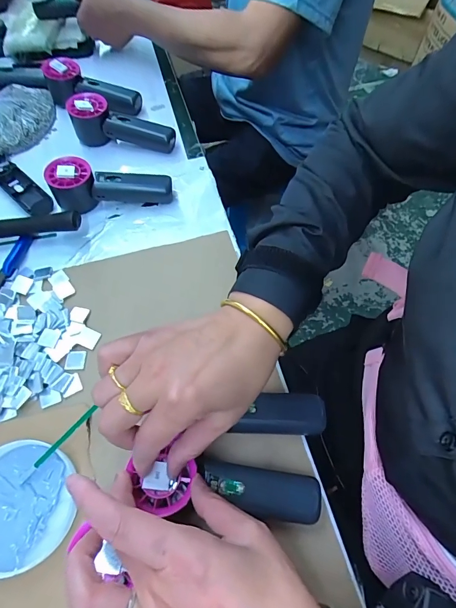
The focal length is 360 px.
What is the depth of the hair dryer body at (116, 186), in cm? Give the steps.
Edge pixels: (43, 173), (172, 200)
Actual size ≈ 17.7 cm
Size in the image = √((172 − 43)² + (200 − 173)²) = 132 px
Depth = focal length × actual size / size in the image = 360 × 17.7 / 132 = 48.3 cm
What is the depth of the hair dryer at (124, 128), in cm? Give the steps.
Edge pixels: (71, 120), (174, 129)
Actual size ≈ 15.5 cm
Size in the image = √((174 − 71)² + (129 − 120)²) = 103 px
Depth = focal length × actual size / size in the image = 360 × 15.5 / 103 = 54.2 cm
